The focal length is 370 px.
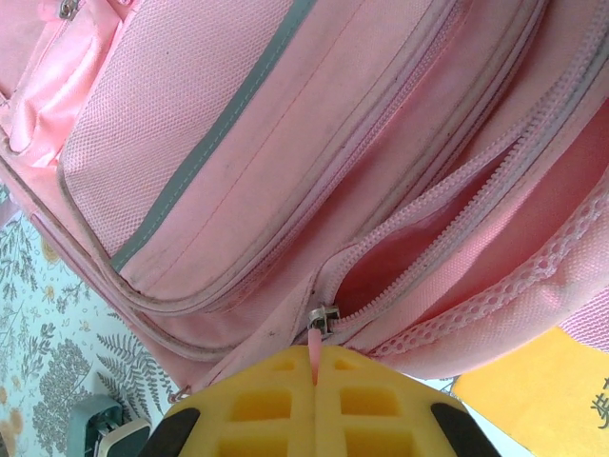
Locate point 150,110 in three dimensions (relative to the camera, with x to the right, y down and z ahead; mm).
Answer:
(-78, -58, 182)

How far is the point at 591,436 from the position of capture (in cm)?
15.1

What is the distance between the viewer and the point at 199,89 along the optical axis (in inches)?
6.67

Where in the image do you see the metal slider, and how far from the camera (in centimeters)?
(324, 317), 10.6 centimeters

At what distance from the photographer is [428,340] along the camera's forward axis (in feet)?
0.36

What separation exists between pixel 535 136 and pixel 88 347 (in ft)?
1.31

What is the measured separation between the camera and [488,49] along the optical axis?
11.6 centimetres

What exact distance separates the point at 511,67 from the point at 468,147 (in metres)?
0.03

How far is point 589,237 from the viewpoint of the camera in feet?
0.29

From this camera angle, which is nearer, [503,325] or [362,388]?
[362,388]

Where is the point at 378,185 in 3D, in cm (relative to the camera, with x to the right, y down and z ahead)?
(2.6, -1.6, 13.5)

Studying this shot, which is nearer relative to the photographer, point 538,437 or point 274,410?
point 274,410

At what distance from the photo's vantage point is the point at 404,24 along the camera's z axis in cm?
12.7

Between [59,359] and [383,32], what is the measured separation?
434mm

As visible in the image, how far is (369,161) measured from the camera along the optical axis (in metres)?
0.14

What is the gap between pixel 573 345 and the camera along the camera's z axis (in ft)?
0.50

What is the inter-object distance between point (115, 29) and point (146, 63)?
41 millimetres

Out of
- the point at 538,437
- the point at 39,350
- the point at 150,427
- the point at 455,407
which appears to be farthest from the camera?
the point at 39,350
